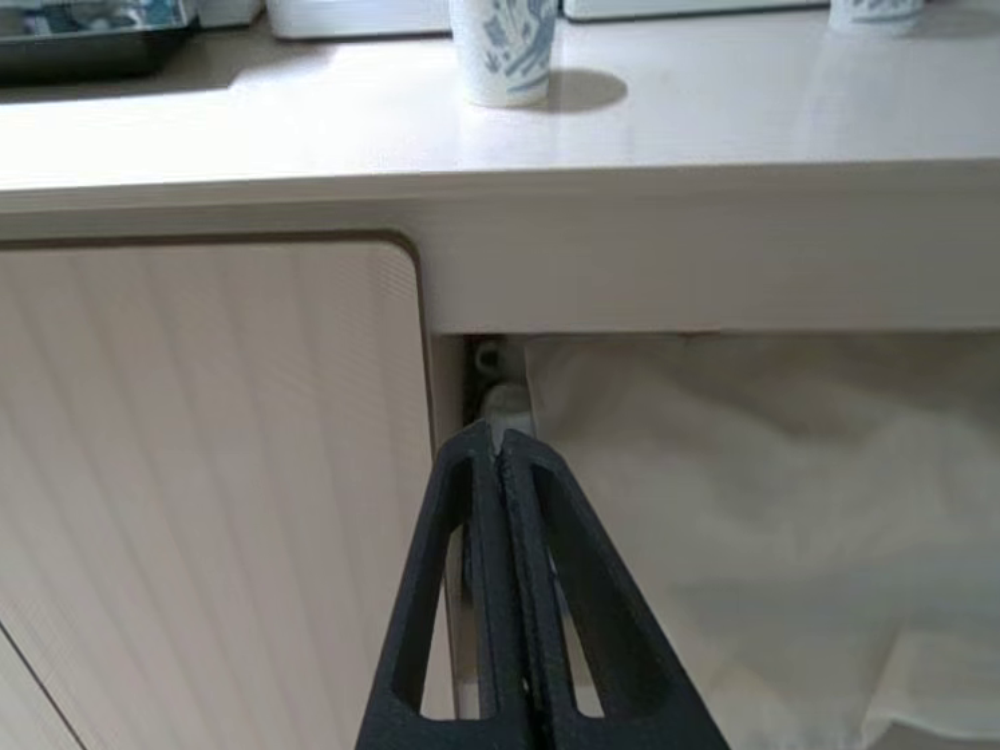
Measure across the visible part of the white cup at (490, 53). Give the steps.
Real span ≈ 5.3 cm
Endpoints: (457, 53), (549, 53)
Span in pixels = 549 - 457 = 92 px
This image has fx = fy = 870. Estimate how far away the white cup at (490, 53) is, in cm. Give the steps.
Distance = focal length * real span / span in pixels = 870 * 5.3 / 92 = 50.1 cm
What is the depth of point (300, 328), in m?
0.531
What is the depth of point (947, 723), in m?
0.754
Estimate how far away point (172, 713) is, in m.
0.863
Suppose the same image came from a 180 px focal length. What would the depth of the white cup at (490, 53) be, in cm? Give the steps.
Distance = focal length * real span / span in pixels = 180 * 5.3 / 92 = 10.4 cm
